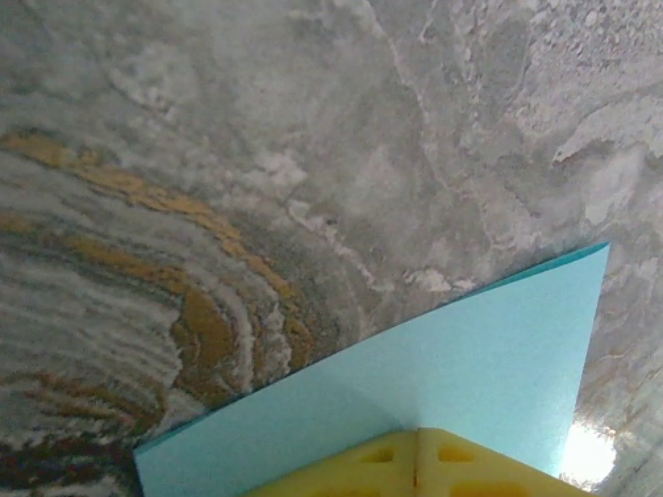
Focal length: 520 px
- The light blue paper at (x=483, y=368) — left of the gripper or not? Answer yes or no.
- no
